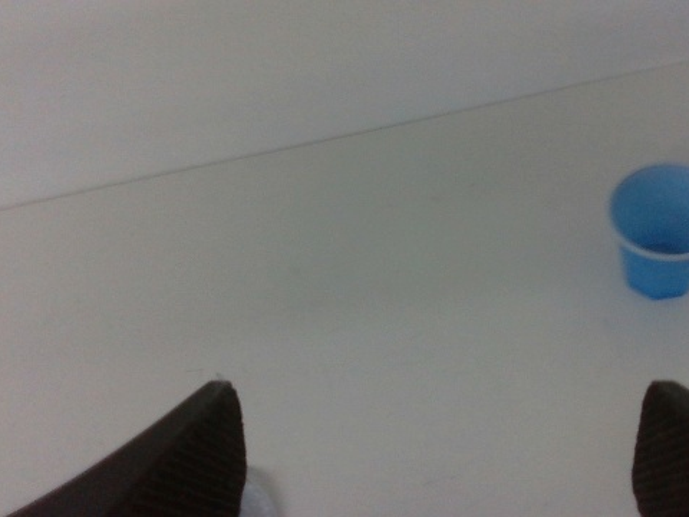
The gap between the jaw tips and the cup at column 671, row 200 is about 13.8 in.
